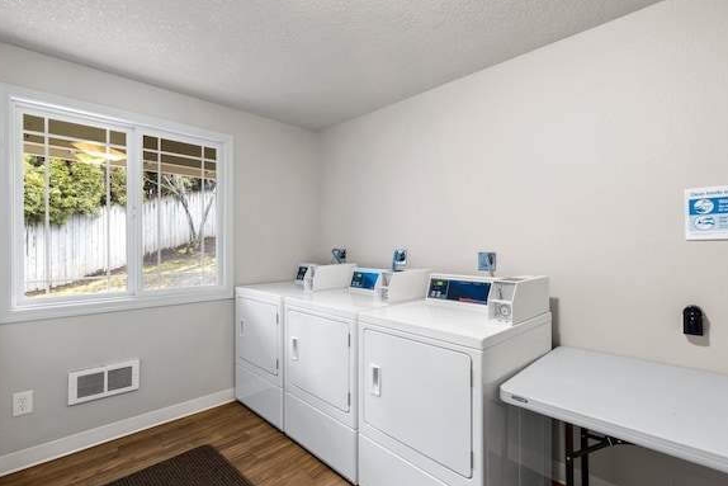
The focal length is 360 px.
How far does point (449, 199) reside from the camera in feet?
8.23

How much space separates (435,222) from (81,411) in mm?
2668

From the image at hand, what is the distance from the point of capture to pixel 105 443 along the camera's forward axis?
2372 millimetres

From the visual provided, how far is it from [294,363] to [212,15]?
2.02 m

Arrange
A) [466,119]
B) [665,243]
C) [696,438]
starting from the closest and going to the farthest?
[696,438] → [665,243] → [466,119]

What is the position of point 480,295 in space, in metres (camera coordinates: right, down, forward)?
(0.64, 0.29, 1.94)

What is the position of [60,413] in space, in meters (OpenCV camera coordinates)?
(-1.90, 1.06, 2.24)

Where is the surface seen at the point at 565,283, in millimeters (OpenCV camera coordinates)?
(1128, 230, 1964)

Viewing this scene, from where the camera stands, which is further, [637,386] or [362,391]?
[362,391]

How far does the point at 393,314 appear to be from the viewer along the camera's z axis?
185 centimetres

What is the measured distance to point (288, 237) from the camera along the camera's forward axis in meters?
3.41

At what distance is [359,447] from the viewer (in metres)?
1.89

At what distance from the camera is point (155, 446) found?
7.67 ft

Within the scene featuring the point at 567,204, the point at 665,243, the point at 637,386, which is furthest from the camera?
the point at 567,204

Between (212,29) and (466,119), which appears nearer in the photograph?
(212,29)

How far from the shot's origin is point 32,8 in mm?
1787

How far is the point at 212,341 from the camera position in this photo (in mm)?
2906

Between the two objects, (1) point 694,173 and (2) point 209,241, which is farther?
(2) point 209,241

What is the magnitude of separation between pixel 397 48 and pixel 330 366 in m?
1.90

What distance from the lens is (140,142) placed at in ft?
8.62

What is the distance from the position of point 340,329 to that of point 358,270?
28.7 inches

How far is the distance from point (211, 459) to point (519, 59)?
3095 mm

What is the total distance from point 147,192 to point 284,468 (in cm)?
214
